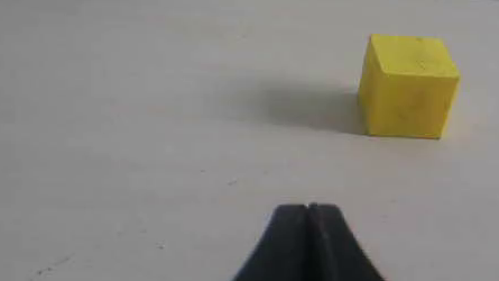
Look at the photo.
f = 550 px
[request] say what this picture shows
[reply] A yellow cube sits on a pale surface, with a dark gripper tip showing at the bottom edge.
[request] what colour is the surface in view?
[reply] Pale grey or off-white
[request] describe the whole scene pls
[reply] A yellow cube rests on a plain pale surface towards the upper right, casting a soft shadow to its left. The surface has a few small dark marks or specks on it. The dark tip of the gripper pokes in at the bottom of the frame.
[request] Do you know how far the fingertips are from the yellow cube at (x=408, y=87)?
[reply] Distance is 11.5 inches.
